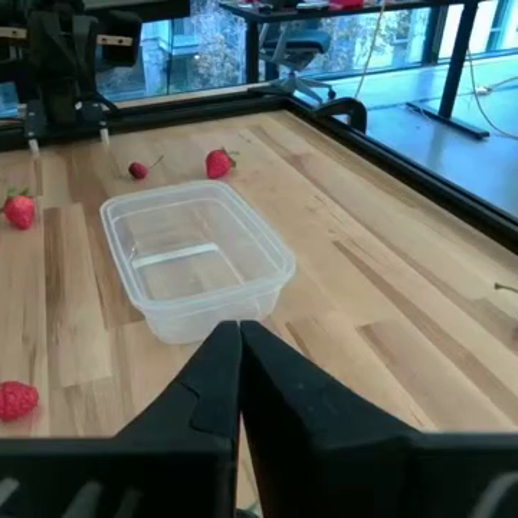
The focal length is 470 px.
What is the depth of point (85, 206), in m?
0.542
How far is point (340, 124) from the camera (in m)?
0.681
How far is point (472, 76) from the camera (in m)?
3.738
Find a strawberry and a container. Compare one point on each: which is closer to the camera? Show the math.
Strawberry: pixel (15, 396), depth ≈ 29.2 cm
Container: pixel (205, 259), depth ≈ 43.6 cm
Compare the depths: 29.2 < 43.6
Answer: strawberry
